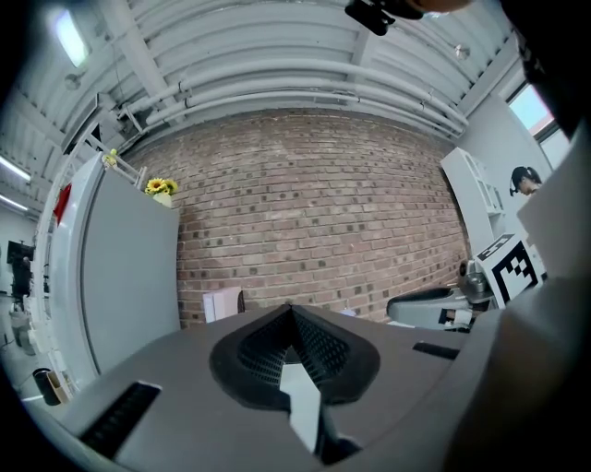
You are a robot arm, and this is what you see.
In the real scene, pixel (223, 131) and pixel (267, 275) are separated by 1.25 m, point to point.
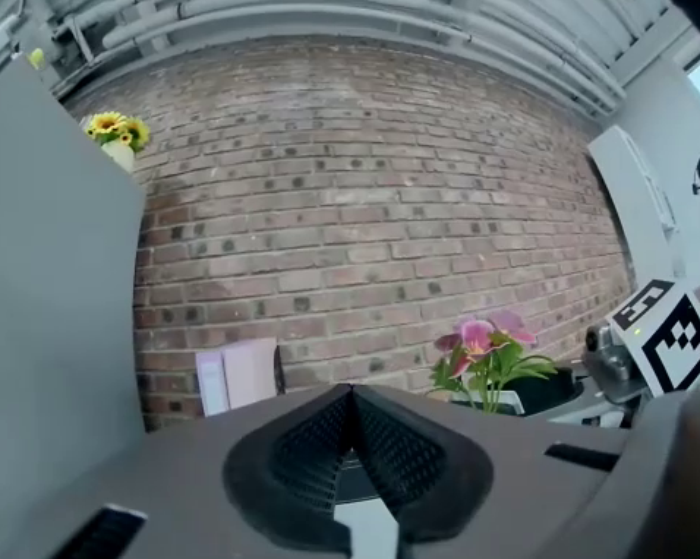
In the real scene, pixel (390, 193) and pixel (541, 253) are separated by 0.64 m, point to point.
